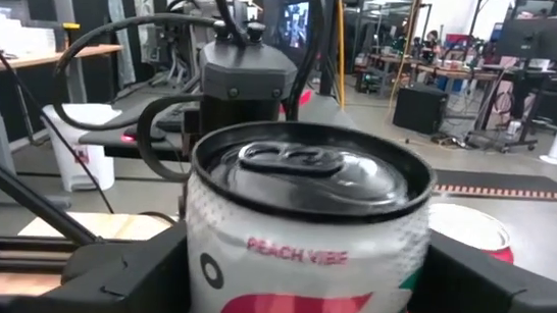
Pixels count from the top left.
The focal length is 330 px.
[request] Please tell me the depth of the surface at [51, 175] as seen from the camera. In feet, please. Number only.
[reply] 8.4
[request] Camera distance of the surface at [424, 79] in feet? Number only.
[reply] 16.1
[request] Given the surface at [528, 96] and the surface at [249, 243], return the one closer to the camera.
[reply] surface at [249, 243]
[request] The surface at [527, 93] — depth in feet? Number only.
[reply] 12.5
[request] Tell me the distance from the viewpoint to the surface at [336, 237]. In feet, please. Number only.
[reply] 0.2
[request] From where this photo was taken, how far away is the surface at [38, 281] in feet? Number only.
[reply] 1.5
